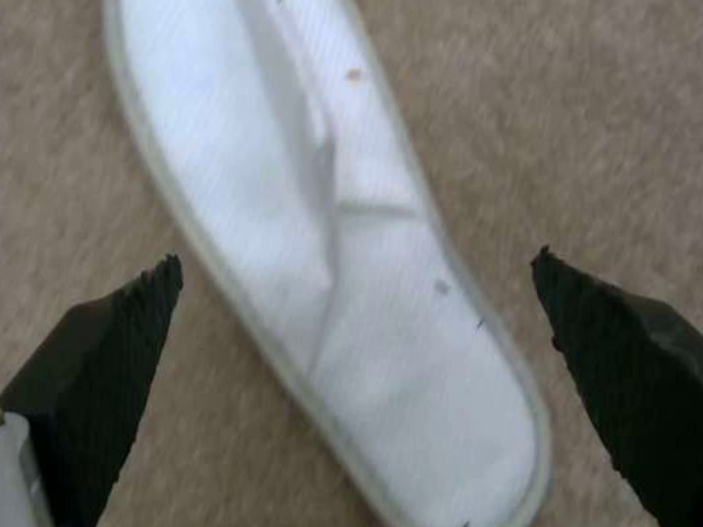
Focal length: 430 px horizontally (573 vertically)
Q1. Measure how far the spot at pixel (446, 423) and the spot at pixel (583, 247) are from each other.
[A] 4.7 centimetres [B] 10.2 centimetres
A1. B

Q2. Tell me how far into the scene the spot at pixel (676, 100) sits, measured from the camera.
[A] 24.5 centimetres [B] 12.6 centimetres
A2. A

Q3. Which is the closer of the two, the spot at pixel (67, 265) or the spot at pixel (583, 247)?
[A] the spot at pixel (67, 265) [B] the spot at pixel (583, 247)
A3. A

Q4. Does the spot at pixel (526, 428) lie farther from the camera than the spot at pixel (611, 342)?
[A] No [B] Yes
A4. B

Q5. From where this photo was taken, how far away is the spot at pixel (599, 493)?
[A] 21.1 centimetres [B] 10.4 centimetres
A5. A

